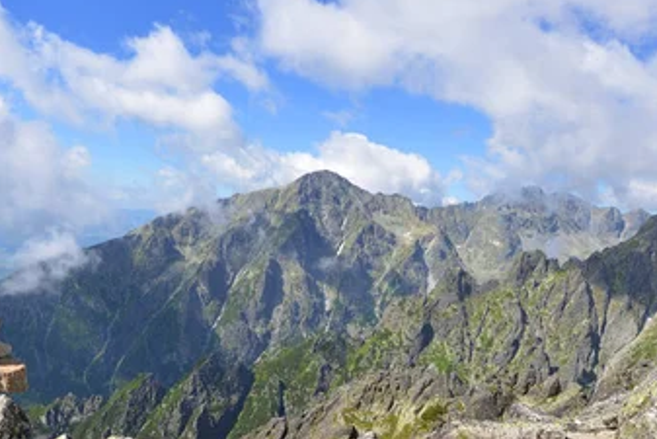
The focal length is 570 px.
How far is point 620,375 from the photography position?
81.2 metres

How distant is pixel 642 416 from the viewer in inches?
752

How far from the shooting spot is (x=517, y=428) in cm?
3133

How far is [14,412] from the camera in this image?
10.9 meters

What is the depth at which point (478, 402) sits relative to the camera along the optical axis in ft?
256

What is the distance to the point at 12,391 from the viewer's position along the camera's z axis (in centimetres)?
1221

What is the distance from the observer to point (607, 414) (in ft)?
113

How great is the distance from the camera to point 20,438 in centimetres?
1076

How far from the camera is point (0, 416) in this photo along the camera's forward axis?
1039 cm
